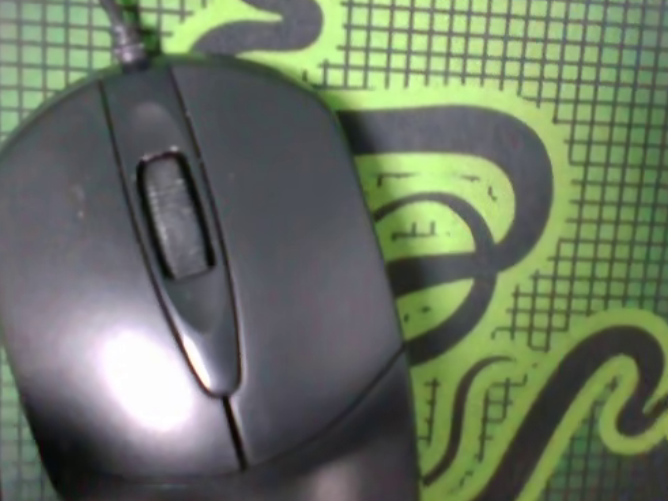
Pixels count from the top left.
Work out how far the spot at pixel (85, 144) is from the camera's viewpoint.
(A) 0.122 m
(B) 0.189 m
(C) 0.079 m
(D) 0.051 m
(A) 0.122 m

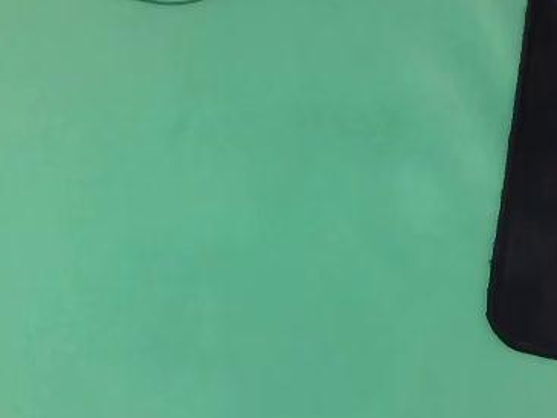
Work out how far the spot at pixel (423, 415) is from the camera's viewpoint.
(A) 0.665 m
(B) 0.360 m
(B) 0.360 m

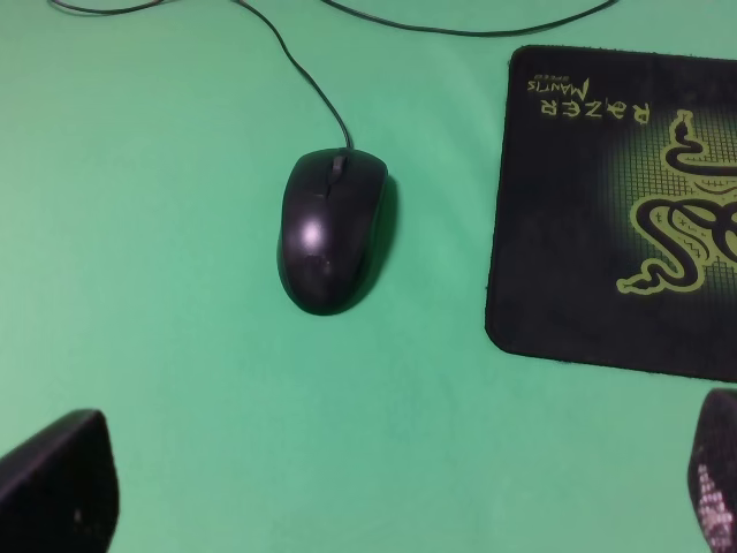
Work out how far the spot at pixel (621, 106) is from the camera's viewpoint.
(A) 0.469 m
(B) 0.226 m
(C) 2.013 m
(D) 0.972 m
(A) 0.469 m

